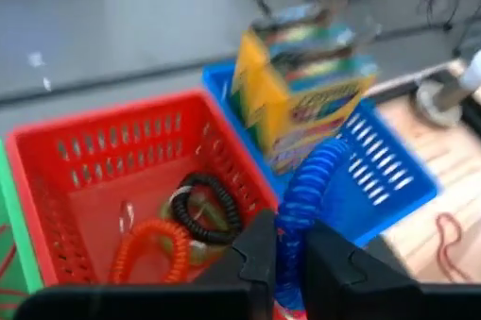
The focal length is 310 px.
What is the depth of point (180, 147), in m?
0.226
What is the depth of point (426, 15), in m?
2.786
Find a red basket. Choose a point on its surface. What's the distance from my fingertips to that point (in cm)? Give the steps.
Where the fingertips would meet: pixel (286, 226), depth ~ 11.0 cm
Red basket: pixel (107, 157), depth ~ 19.6 cm
Forward = object depth - fingertip depth = 19.6 - 11.0 = 8.6 cm
Right of the fingertips ~ -10.7 cm
Down from the fingertips ~ -2.9 cm
Distance = sqrt(forward**2 + right**2 + down**2) = sqrt(8.6**2 + (-10.7)**2 + (-2.9)**2) = 14.0 cm
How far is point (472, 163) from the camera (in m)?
0.546
